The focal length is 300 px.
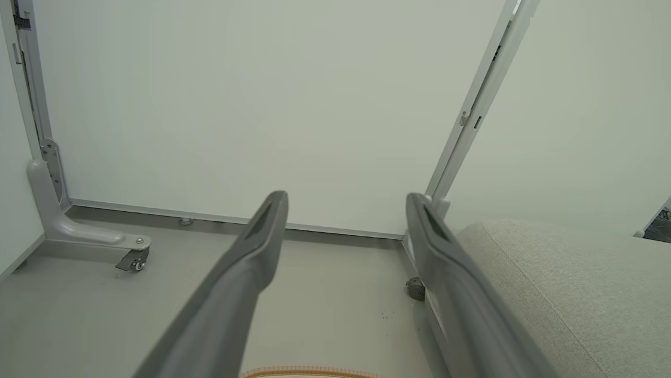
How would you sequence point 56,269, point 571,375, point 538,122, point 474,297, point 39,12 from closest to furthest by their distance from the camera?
point 474,297 → point 571,375 → point 39,12 → point 56,269 → point 538,122

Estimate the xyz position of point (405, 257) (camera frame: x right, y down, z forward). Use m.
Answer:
(0.235, 0.230, 0.988)

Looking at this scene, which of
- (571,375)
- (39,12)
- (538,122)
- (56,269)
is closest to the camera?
(571,375)

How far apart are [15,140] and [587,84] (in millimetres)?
1315

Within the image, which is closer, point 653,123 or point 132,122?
point 132,122

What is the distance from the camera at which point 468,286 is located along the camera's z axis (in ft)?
0.220

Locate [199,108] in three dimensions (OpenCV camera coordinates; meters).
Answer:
(-0.309, -0.185, 0.671)

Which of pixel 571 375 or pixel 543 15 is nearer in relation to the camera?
pixel 571 375

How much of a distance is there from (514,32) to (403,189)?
47.6 centimetres

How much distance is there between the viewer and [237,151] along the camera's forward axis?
73.6 centimetres

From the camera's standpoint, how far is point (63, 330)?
55.1cm

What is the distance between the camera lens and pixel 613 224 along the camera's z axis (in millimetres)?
1083

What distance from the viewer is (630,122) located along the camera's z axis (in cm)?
85.7

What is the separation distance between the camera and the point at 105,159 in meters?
0.698

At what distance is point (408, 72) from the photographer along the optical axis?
2.290 feet

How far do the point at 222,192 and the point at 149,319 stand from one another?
332mm

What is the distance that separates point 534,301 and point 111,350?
29.73 inches

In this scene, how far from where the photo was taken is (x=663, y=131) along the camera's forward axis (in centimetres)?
89.2

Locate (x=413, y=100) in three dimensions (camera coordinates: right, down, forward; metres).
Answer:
(0.197, -0.223, 0.735)

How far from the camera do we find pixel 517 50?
70.7 centimetres

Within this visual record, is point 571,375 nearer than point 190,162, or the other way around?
point 571,375

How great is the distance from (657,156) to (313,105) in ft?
3.895

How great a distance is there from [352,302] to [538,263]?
44.6 cm
